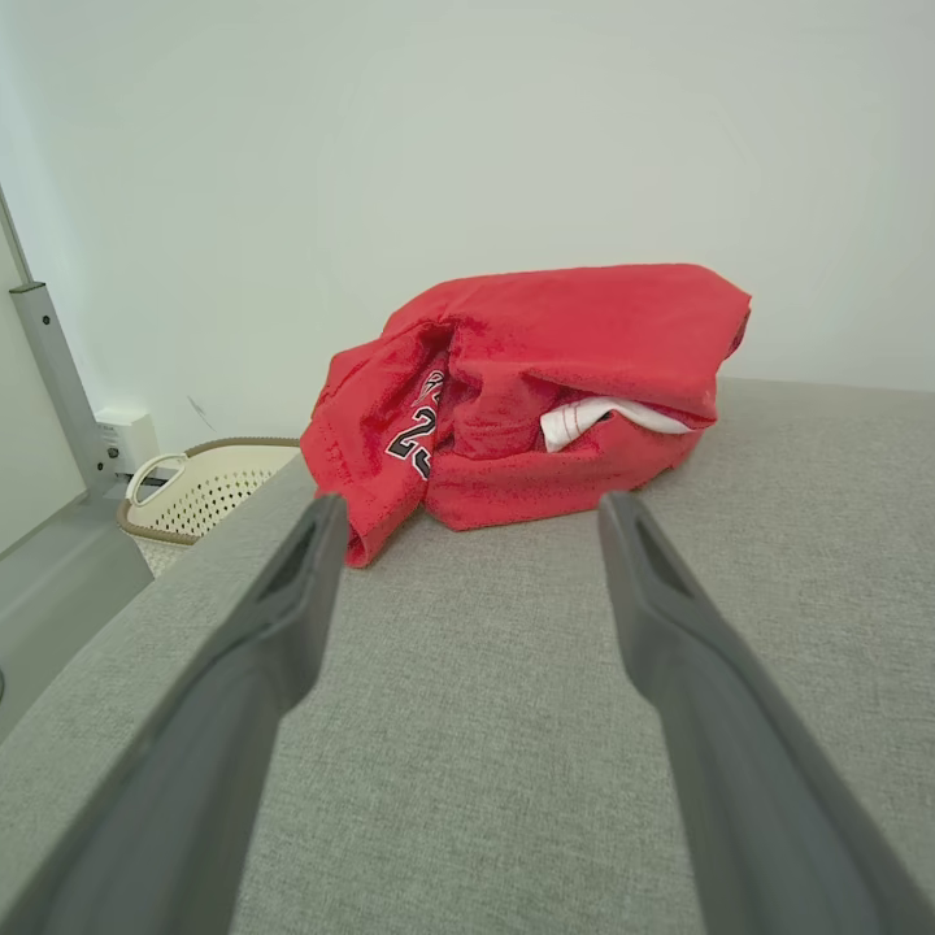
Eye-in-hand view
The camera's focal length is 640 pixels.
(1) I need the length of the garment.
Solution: 21.4 centimetres
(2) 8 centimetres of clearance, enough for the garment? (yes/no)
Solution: no
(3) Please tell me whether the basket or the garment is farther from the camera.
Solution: the basket
